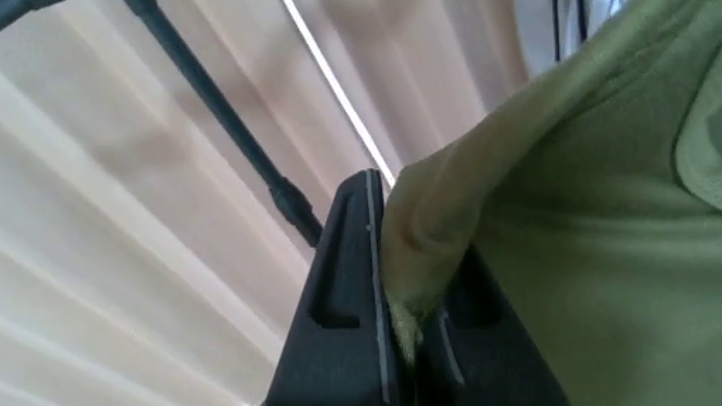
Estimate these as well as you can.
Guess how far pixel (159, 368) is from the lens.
Its depth is about 994 mm.
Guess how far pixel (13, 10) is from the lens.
Its depth is about 355 mm.
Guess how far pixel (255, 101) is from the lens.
Its depth is about 669 mm.
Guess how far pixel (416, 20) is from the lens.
Its depth is about 629 mm.
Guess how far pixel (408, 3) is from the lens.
Its depth is about 613 mm.
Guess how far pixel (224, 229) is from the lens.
Its depth is about 797 mm.
